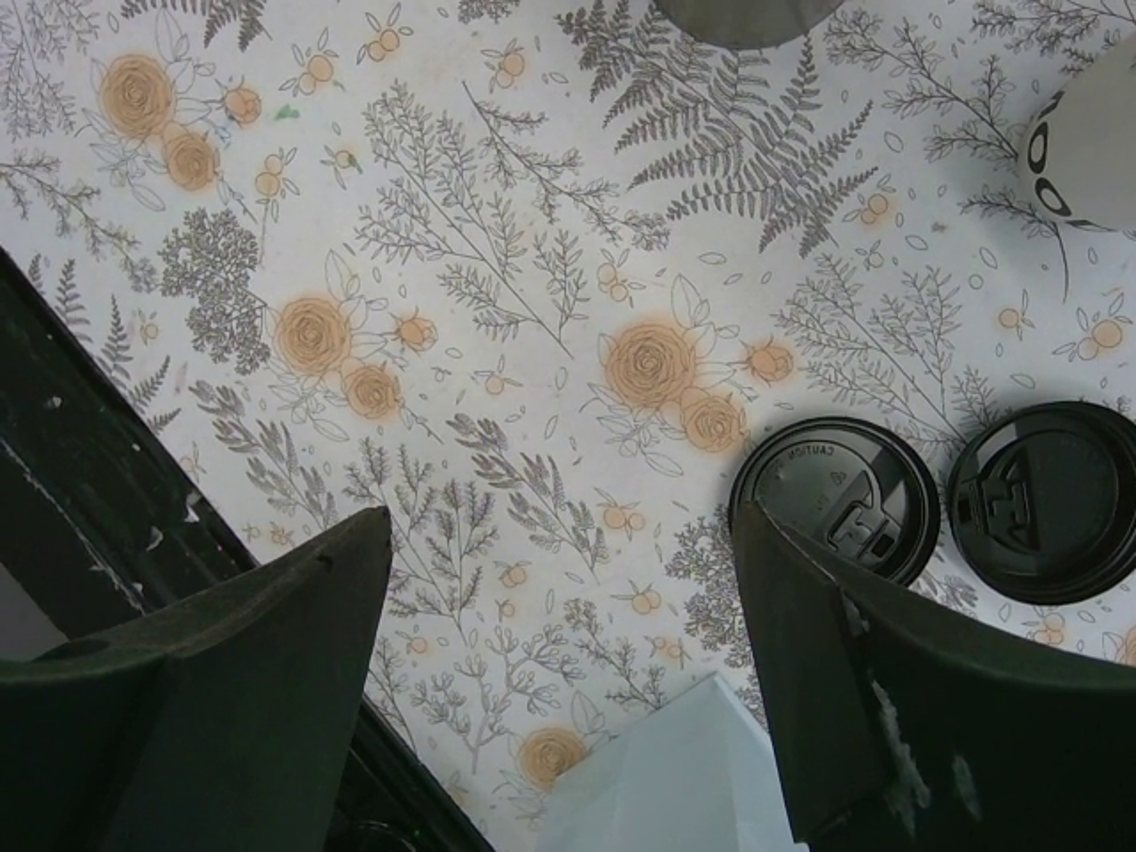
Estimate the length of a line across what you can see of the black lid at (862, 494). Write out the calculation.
Physical size ≈ 8.9 cm
Endpoints: (753, 454), (939, 523)
Size in the image = √((939 − 753)² + (523 − 454)²) = 198 px
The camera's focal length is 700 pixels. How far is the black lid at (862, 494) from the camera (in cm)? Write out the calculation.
Distance = focal length × physical size ÷ size in the image = 700 × 8.9 ÷ 198 = 31.5 cm
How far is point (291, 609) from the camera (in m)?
0.097
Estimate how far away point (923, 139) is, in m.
0.304
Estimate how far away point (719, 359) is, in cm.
33.1
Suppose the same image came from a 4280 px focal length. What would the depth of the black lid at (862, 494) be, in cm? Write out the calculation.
Distance = focal length × physical size ÷ size in the image = 4280 × 8.9 ÷ 198 = 192.4 cm
